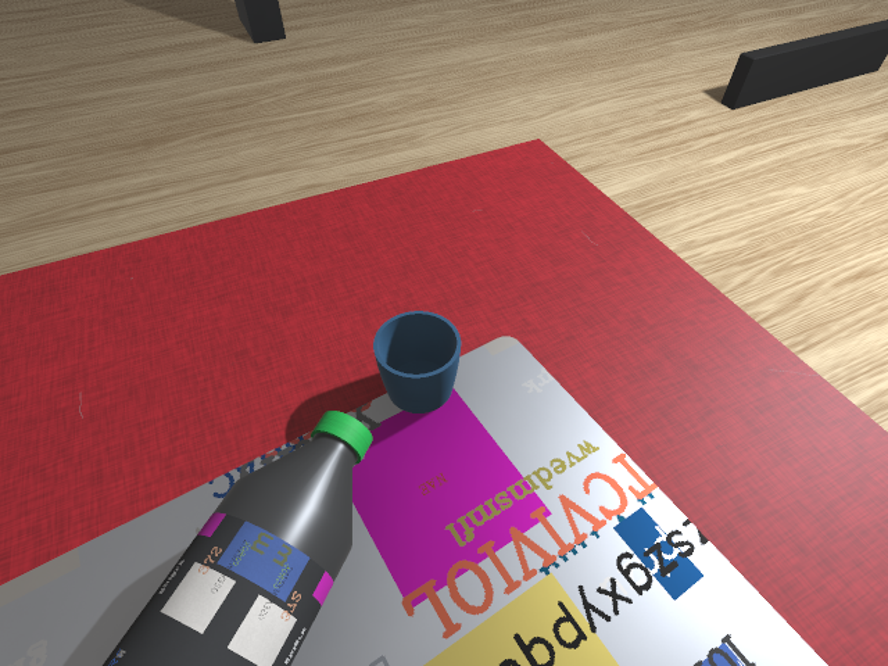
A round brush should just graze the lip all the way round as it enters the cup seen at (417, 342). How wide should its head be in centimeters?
around 4.7 cm
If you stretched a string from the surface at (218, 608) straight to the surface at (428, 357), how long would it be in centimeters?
around 19.1 cm
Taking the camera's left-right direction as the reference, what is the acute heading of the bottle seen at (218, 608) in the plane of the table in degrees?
around 67°
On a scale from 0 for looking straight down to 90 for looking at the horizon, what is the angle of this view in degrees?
around 41°
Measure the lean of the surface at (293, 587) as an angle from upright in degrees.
around 38°
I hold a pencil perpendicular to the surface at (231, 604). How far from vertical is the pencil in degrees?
around 19°
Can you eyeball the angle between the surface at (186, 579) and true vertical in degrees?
around 67°
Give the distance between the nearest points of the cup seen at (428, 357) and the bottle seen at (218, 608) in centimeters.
around 3.5 cm
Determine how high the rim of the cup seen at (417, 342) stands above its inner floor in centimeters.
around 4.1 cm
